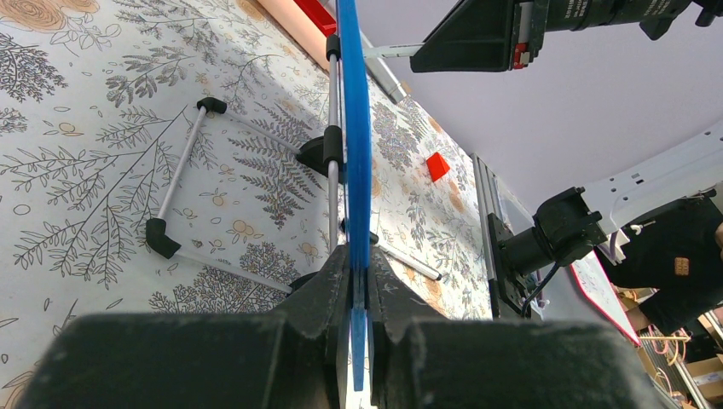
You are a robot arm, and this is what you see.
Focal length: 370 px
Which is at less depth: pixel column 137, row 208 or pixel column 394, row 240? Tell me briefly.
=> pixel column 137, row 208
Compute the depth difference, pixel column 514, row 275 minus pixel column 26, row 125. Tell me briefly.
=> About 35.9 cm.
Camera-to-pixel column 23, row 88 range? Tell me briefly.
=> Roughly 21.2 cm from the viewpoint.
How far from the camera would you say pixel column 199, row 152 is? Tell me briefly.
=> Depth: 27.8 cm.
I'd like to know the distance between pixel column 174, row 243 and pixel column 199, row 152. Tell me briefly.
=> Estimated: 8.8 cm.
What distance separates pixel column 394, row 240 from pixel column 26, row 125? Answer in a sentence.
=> I'd say 31.0 cm.
